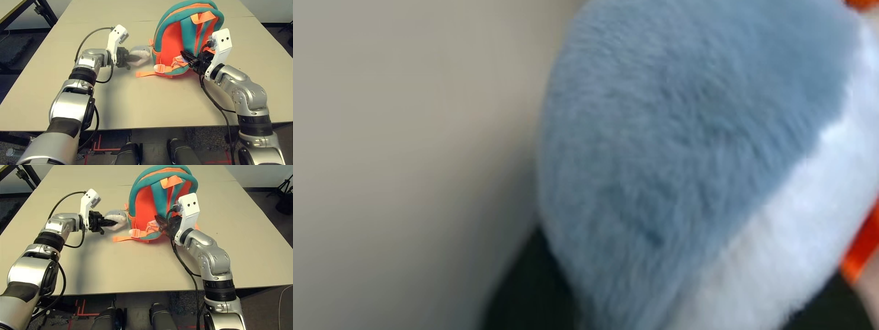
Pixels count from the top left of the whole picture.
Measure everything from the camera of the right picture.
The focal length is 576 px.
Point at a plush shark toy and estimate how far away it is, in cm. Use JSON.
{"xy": [716, 166], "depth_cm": 8.4}
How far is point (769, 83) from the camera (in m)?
0.086
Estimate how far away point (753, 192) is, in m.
0.083
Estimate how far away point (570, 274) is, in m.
0.094
